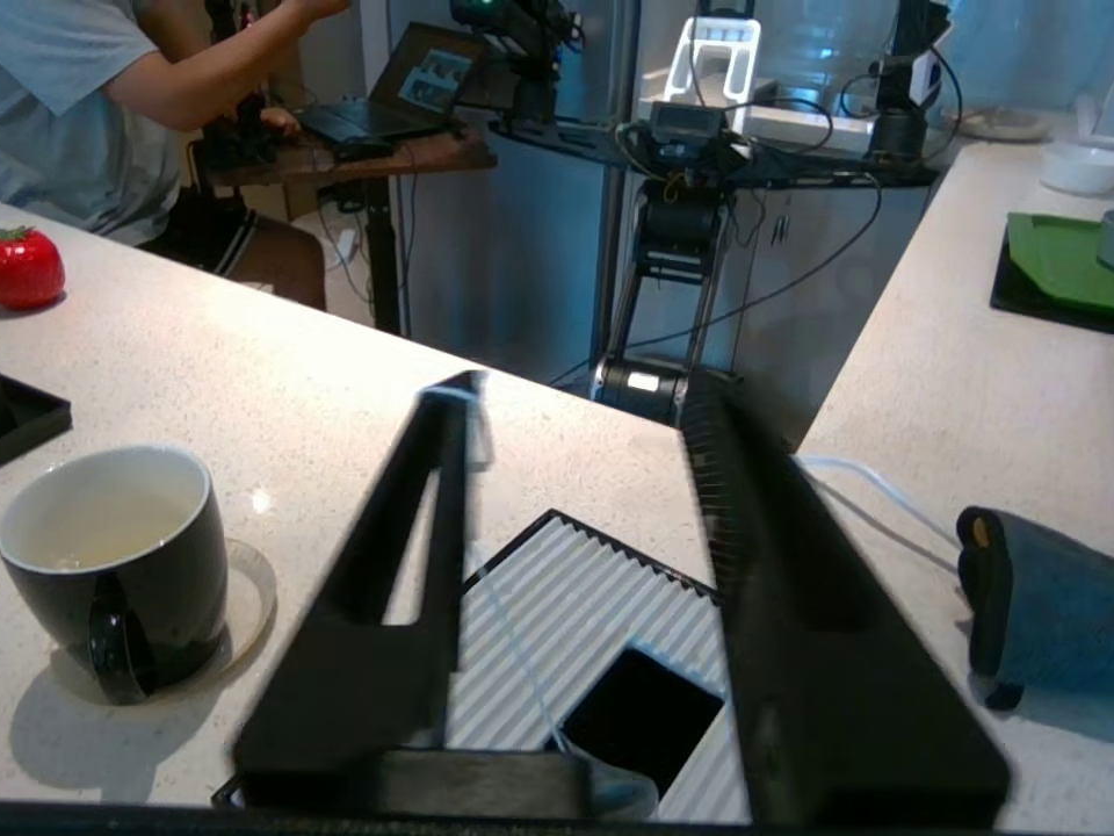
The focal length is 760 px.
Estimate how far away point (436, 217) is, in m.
1.95
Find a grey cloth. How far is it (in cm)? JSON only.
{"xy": [1091, 625], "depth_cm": 35.1}
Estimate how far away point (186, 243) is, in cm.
144.7
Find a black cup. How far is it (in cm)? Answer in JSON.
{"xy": [100, 495], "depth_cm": 36.8}
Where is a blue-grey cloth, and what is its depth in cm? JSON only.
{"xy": [74, 160], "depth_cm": 123.6}
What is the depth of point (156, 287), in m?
0.76
